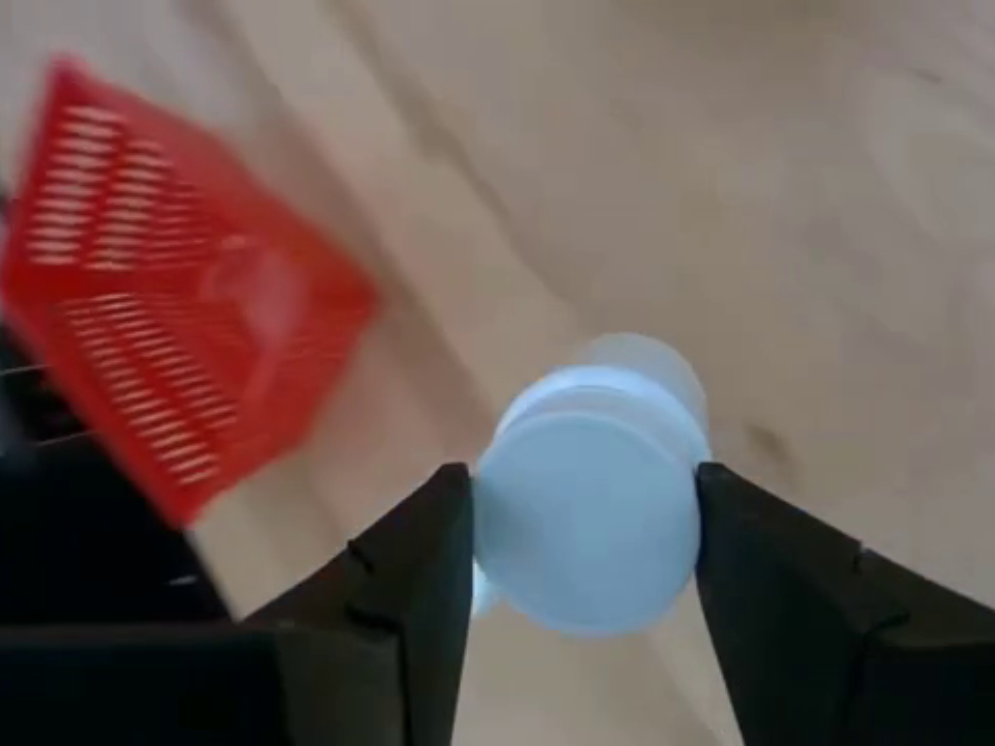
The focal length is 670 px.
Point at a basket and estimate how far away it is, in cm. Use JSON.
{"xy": [189, 307], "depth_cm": 31.7}
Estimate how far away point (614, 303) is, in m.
0.225
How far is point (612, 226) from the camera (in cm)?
22.2
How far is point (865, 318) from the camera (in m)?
0.192
